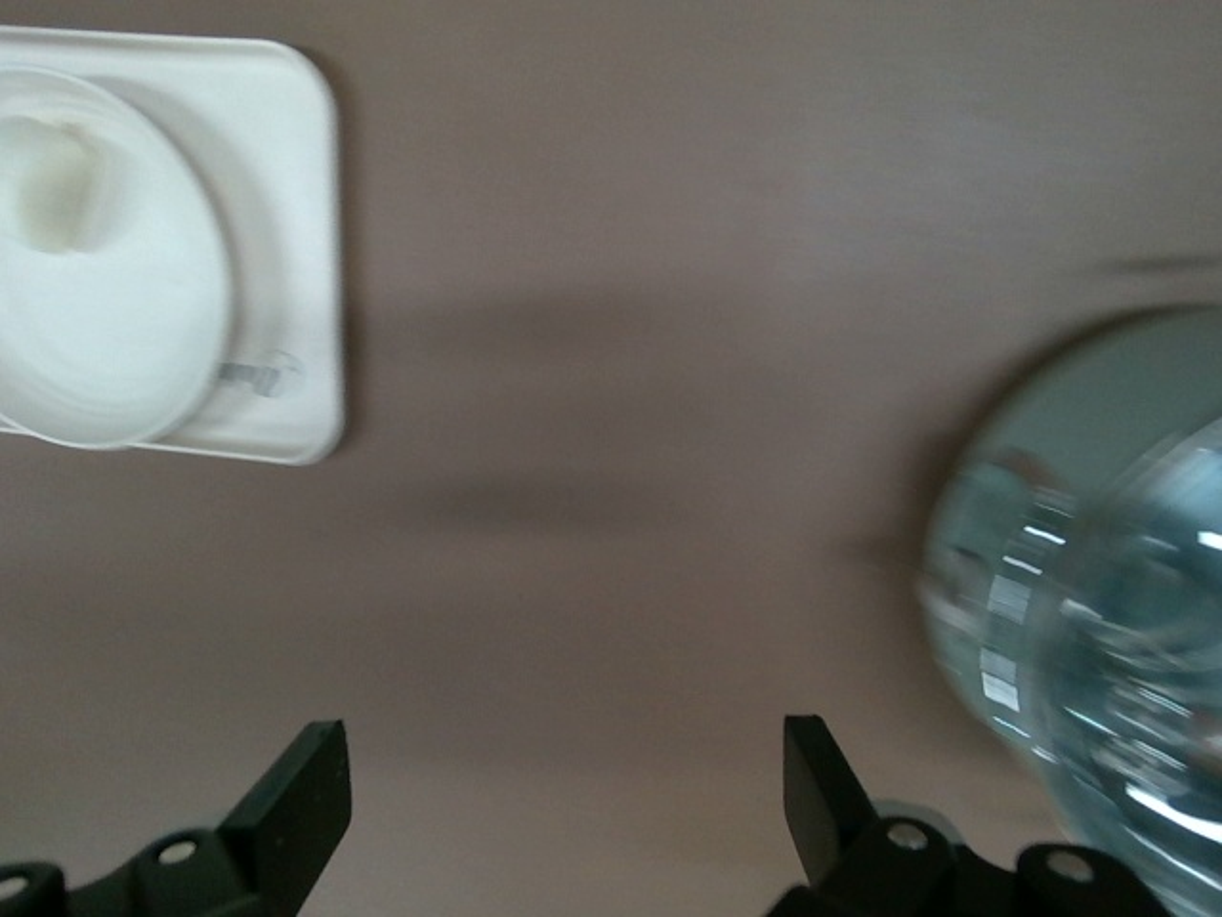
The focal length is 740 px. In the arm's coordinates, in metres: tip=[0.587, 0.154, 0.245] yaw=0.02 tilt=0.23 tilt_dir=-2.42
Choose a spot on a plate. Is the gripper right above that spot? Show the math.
Plate: pixel (153, 327)
Where the gripper would land: (670, 453)
Error right in the image ~ -0.298 m
Error up in the image ~ 0.069 m
Image right, in the arm's axes = (cos(yaw), sin(yaw)) = (cos(0.02), sin(0.02)) = (1.000, 0.020)
Image up, in the arm's axes = (-sin(yaw), cos(yaw)) = (-0.020, 1.000)
Move = error right * image right + error up * image up = -0.298 * (1.000, 0.020) + 0.069 * (-0.020, 1.000) = (-0.299, 0.063) m
New position = tip + move = (0.587, 0.154) + (-0.299, 0.063) = (0.288, 0.217) m
Distance to move = sqrt((-0.299)**2 + 0.063**2) = 0.306 m
Lined up (within 0.02 m)? 0.306 >= 0.02, so no
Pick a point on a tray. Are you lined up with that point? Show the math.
Tray: pixel (298, 249)
Where the gripper would land: (670, 453)
Error right in the image ~ -0.202 m
Error up in the image ~ 0.110 m
Image right, in the arm's axes = (cos(yaw), sin(yaw)) = (cos(0.02), sin(0.02)) = (1.000, 0.020)
Image up, in the arm's axes = (-sin(yaw), cos(yaw)) = (-0.020, 1.000)
Move = error right * image right + error up * image up = -0.202 * (1.000, 0.020) + 0.110 * (-0.020, 1.000) = (-0.204, 0.106) m
New position = tip + move = (0.587, 0.154) + (-0.204, 0.106) = (0.383, 0.260) m
Distance to move = sqrt((-0.204)**2 + 0.106**2) = 0.230 m
Lined up (within 0.02 m)? 0.230 >= 0.02, so no
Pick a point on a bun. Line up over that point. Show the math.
Bun: pixel (60, 163)
Where the gripper would land: (670, 453)
Error right in the image ~ -0.339 m
Error up in the image ~ 0.159 m
Image right, in the arm's axes = (cos(yaw), sin(yaw)) = (cos(0.02), sin(0.02)) = (1.000, 0.020)
Image up, in the arm's axes = (-sin(yaw), cos(yaw)) = (-0.020, 1.000)
Move = error right * image right + error up * image up = -0.339 * (1.000, 0.020) + 0.159 * (-0.020, 1.000) = (-0.342, 0.152) m
New position = tip + move = (0.587, 0.154) + (-0.342, 0.152) = (0.245, 0.306) m
Distance to move = sqrt((-0.342)**2 + 0.152**2) = 0.374 m
Lined up already (within 0.02 m)? 0.374 >= 0.02, so no
